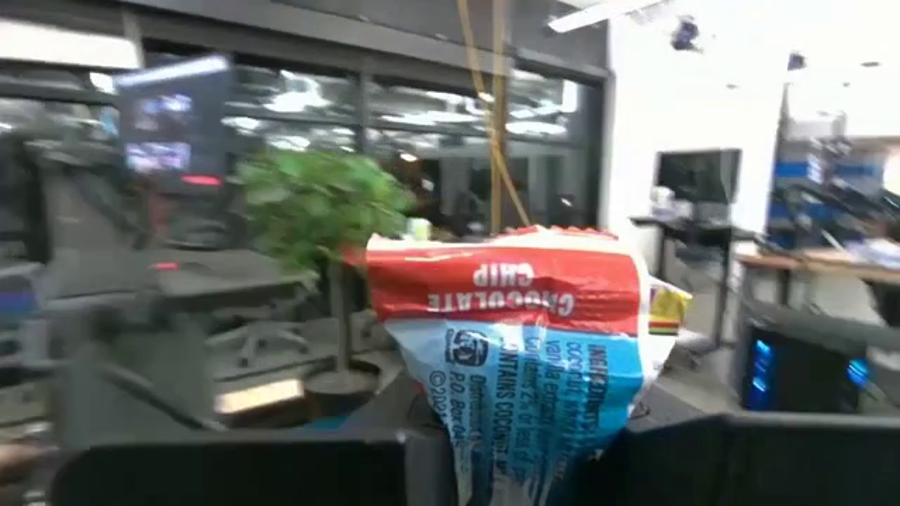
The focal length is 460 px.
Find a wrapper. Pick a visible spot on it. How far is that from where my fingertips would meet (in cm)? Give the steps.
Where the fingertips would meet: pixel (503, 330), depth ≈ 10.9 cm
Wrapper: pixel (513, 311), depth ≈ 6.2 cm
Forward = object depth - fingertip depth = 6.2 - 10.9 = -4.7 cm
Right of the fingertips ≈ -0.3 cm
Down from the fingertips ≈ -1.0 cm
Straight-line distance = sqrt(forward^2 + right^2 + down^2) = sqrt((-4.7)^2 + (-0.3)^2 + (-1.0)^2) = 4.8 cm
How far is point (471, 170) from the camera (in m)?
4.118
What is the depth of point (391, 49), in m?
3.603
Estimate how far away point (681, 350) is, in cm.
301.0
